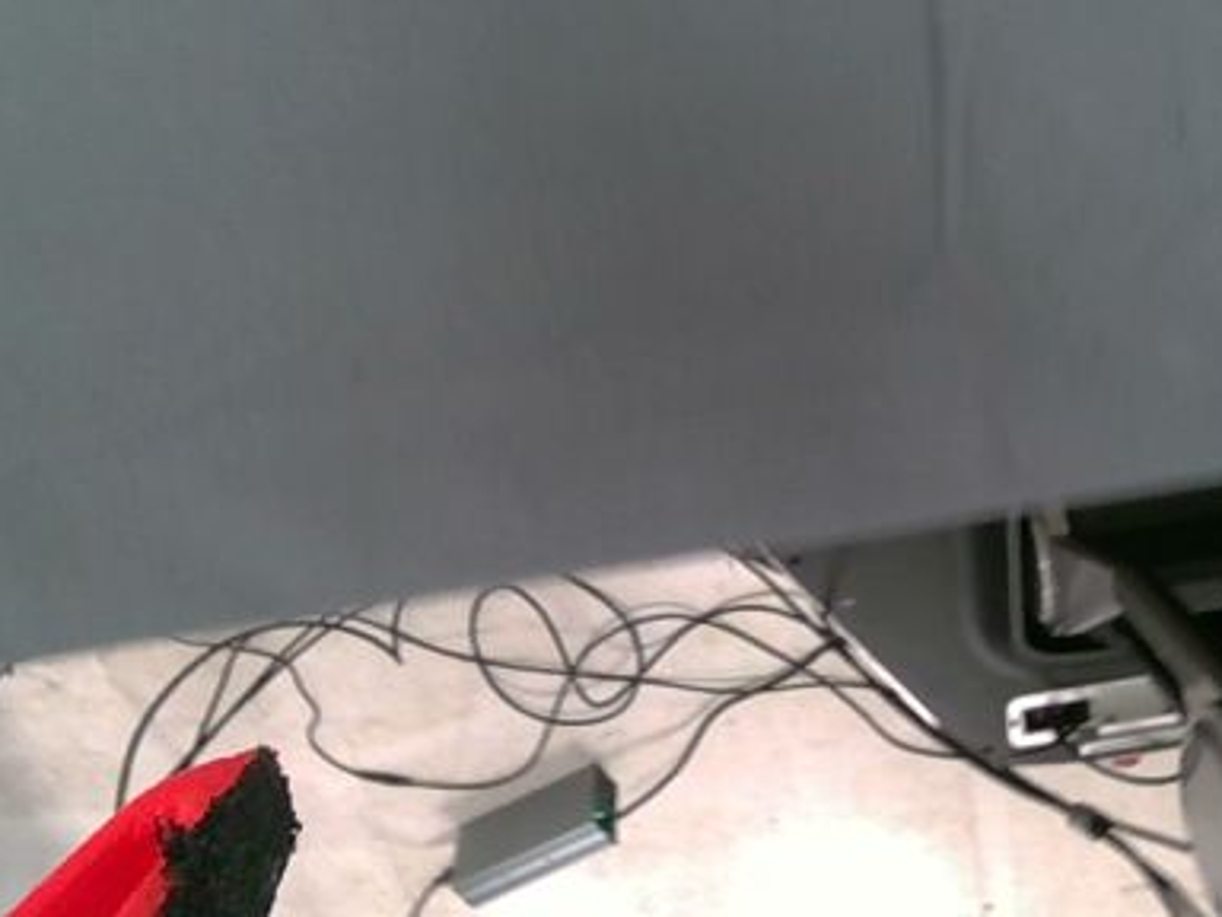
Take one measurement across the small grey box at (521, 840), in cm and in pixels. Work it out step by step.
Real span ≈ 21.8 cm
Opposite edges: (453, 872), (615, 797)
Span in the image = √((615 − 453)² + (872 − 797)²) = 179 px
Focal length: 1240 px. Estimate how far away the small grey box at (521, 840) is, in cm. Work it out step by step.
Depth = focal length × real span ÷ span in the image = 1240 × 21.8 ÷ 179 = 151.0 cm
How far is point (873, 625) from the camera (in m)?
1.00
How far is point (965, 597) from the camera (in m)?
0.98
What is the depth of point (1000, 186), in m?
0.24
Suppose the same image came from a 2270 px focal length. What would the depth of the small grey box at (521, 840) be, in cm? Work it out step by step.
Depth = focal length × real span ÷ span in the image = 2270 × 21.8 ÷ 179 = 276.5 cm
